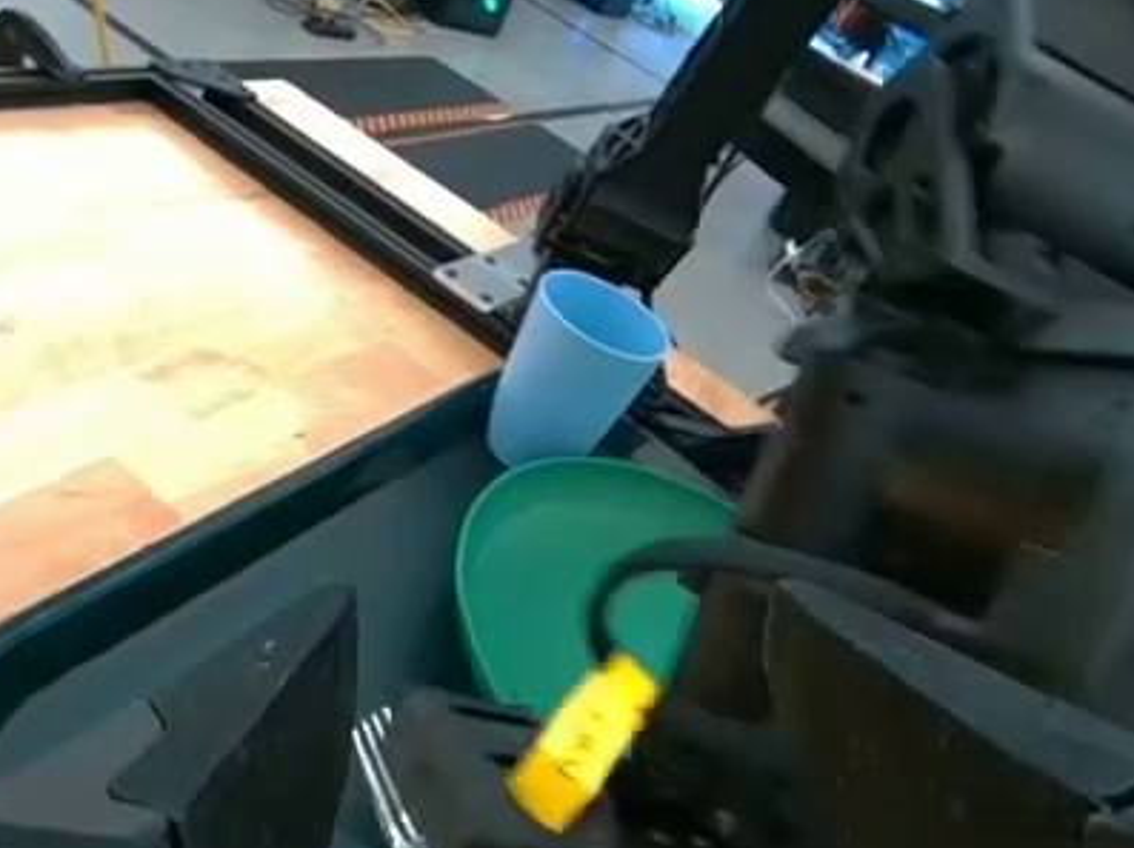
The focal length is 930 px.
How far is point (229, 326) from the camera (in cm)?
53.9
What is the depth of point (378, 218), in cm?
69.1
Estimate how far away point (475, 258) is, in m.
0.676
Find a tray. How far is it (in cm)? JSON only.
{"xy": [352, 523], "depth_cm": 45.6}
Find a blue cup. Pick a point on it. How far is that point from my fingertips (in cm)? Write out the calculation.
Where the fingertips would meet: pixel (565, 638), depth ≈ 11.0 cm
Blue cup: pixel (589, 352), depth ≈ 48.7 cm
Ahead = object depth - fingertip depth = 48.7 - 11.0 = 37.7 cm
Right of the fingertips ≈ 4.8 cm
Down from the fingertips ≈ -8.4 cm
Distance = √(ahead² + right² + down²) = √(37.7² + 4.8² + (-8.4)²) = 38.9 cm
